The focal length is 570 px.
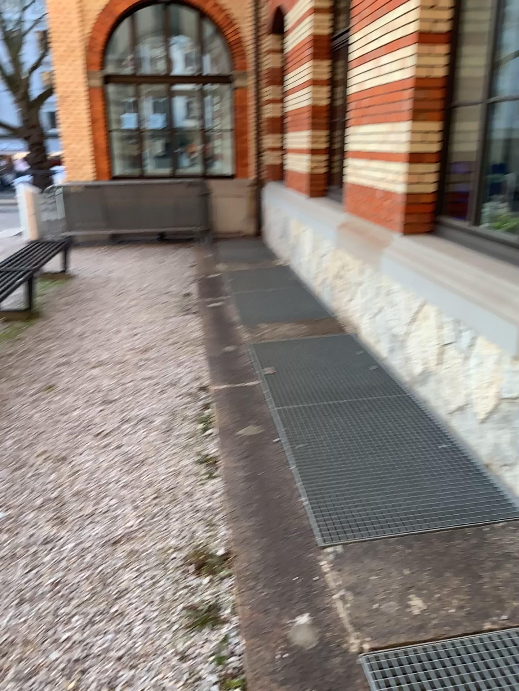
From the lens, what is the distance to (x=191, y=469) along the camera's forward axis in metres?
3.02

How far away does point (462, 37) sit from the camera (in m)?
3.88

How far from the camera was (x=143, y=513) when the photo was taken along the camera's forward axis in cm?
267

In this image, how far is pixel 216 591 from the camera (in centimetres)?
219

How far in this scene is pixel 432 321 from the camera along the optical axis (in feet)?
12.3

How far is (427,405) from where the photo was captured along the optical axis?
11.5 ft

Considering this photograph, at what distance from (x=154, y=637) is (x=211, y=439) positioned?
1.40 metres

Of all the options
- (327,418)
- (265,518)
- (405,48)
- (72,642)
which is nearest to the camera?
(72,642)

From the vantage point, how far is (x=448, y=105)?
409 cm

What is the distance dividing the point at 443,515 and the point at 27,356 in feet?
11.6

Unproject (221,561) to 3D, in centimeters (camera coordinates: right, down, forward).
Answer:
(-15, 91, 234)

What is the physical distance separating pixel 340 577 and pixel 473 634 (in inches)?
19.4

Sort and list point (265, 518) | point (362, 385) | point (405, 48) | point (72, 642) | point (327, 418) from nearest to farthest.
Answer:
1. point (72, 642)
2. point (265, 518)
3. point (327, 418)
4. point (362, 385)
5. point (405, 48)

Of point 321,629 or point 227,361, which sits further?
point 227,361

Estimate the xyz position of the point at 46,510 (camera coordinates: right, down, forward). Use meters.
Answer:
(-1.00, 0.81, 2.69)

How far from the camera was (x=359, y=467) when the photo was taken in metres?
2.93

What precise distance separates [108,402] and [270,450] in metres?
1.28

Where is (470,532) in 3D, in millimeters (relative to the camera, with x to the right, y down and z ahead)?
(889, 814, 2404)

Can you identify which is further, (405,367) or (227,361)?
(227,361)

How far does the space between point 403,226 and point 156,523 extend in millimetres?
2940

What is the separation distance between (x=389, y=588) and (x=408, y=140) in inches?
129

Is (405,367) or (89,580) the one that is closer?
(89,580)

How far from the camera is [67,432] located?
11.2ft
